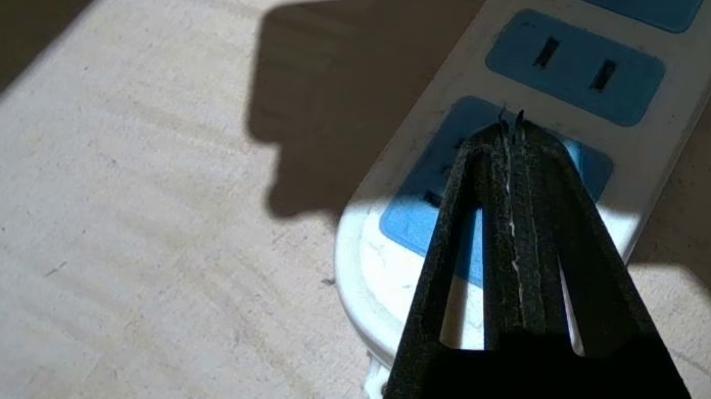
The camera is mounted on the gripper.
Prompt: How far off is the power strip near (604, 71) from whoever took this picture? Reply in plain English.
Response: I'd estimate 139 mm.

Prompt: what is distance of the worktop near (103, 202) to the camera
Reply in plain English.
Response: That's 193 mm.

Prompt: Camera-to-pixel (240, 58) range? Reply in plain English.
Response: It's 204 mm away.

